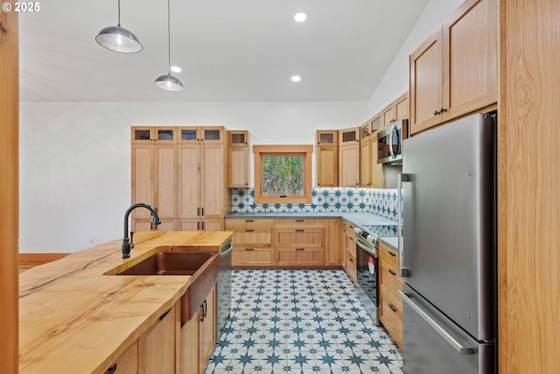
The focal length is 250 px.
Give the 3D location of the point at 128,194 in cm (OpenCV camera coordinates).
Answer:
(-283, 13, 468)

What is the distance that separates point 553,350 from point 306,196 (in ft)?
12.8

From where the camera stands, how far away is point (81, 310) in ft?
3.29

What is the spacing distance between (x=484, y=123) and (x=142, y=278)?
5.97 feet

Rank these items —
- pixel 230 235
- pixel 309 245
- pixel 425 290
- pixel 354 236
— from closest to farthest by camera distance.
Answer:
pixel 425 290 < pixel 230 235 < pixel 354 236 < pixel 309 245

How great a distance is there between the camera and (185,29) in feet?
9.64

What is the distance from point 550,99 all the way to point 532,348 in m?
0.93

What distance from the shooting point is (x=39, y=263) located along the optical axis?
4648 millimetres

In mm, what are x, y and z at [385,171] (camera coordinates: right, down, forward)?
(1356, -203, 3227)

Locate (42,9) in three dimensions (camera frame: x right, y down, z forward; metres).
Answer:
(-2.57, -1.92, 2.71)

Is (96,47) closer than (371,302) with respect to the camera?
No

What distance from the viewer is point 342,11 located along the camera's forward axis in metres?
2.69

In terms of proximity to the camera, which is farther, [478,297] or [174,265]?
[174,265]

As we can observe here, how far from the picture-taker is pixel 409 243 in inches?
63.9

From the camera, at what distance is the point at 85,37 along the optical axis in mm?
3143

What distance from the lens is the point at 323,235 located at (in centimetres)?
412

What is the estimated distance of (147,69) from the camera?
12.6ft

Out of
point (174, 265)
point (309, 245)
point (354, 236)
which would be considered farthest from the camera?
point (309, 245)

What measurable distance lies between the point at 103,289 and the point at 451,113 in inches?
79.0

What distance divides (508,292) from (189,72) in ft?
14.0

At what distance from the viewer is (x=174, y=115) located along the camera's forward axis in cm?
473

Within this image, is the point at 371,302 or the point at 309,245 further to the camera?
the point at 309,245

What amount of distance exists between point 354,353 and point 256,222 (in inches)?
94.4
